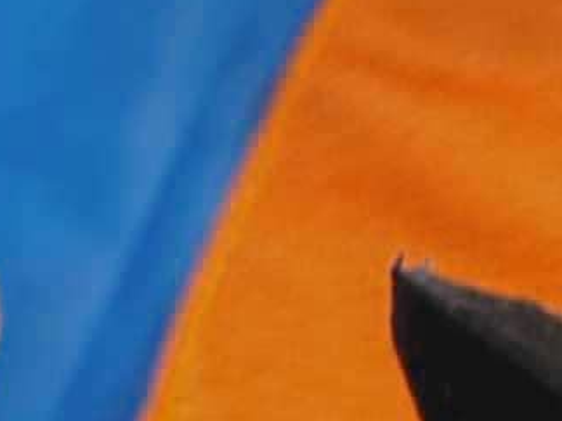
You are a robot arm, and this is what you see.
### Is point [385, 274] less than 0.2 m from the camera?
nope

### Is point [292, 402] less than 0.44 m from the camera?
yep

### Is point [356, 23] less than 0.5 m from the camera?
yep

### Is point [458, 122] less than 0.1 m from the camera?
nope

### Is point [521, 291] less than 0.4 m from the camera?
yep

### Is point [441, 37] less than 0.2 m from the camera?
nope

